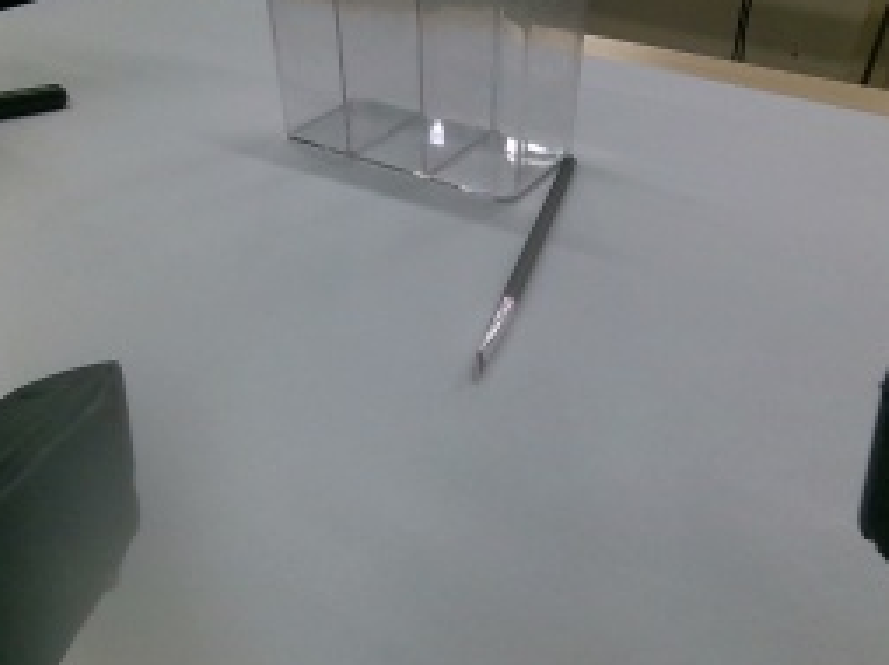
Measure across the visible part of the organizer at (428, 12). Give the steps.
Real span ≈ 13.1 cm
Opposite edges: (278, 59), (579, 59)
Apparent span = 579 - 278 = 301 px
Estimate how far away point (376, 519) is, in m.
0.188
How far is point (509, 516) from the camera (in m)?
0.187
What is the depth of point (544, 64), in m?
0.286
